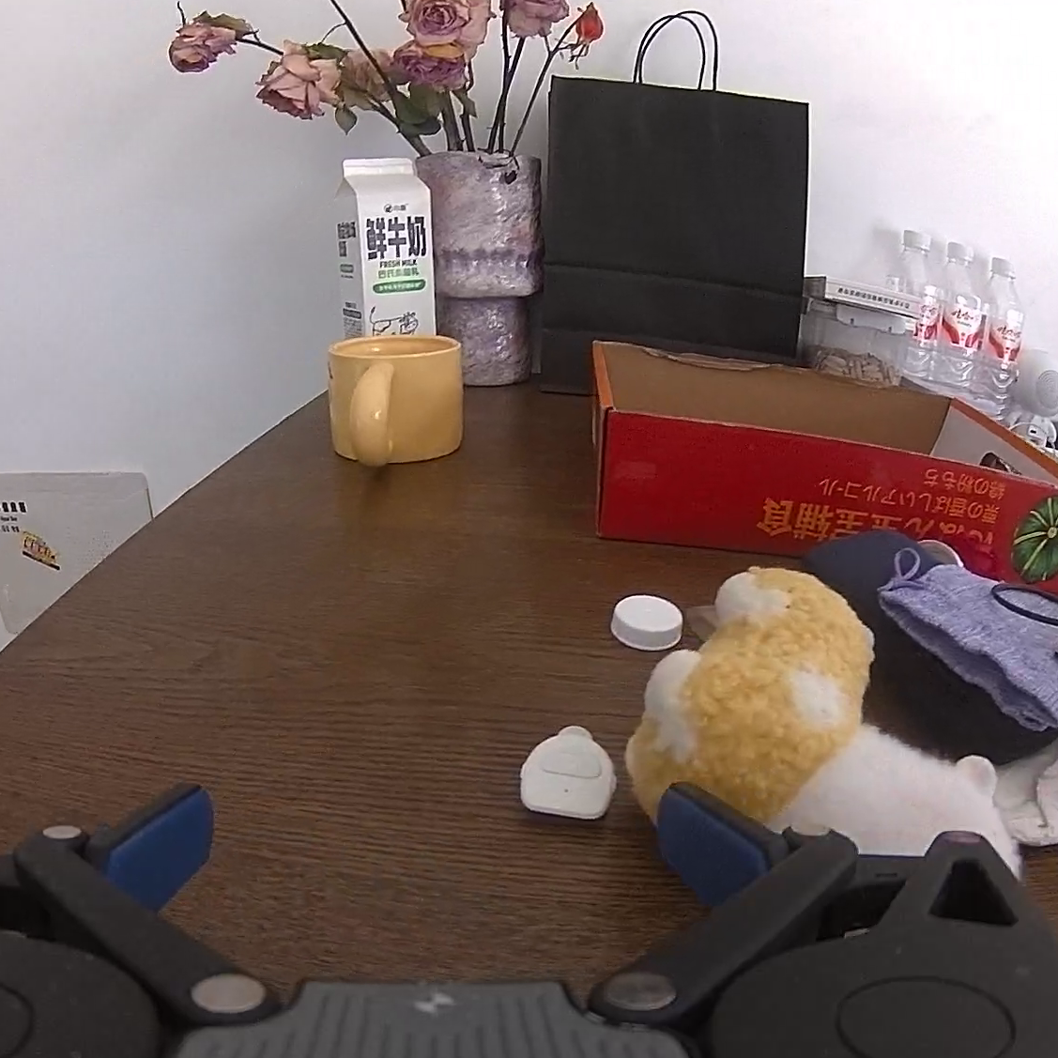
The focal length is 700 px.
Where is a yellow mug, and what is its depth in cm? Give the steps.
Position in the image: (395, 390)
Endpoints: (329, 402), (462, 399)
Apparent size = √((462 − 329)² + (402 − 399)²) = 133 px
Real size ≈ 9.2 cm
Distance from the camera = focal length × real size / apparent size = 700 × 9.2 / 133 = 48.4 cm
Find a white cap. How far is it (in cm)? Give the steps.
Position in the image: (646, 622)
Endpoints: (612, 615), (682, 629)
Apparent size = √((682 − 612)² + (629 − 615)²) = 71 px
Real size ≈ 3.0 cm
Distance from the camera = focal length × real size / apparent size = 700 × 3.0 / 71 = 29.6 cm
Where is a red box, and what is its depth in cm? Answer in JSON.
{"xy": [713, 453], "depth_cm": 32.6}
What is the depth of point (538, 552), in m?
0.35
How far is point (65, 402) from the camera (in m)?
0.91
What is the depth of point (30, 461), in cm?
97.0
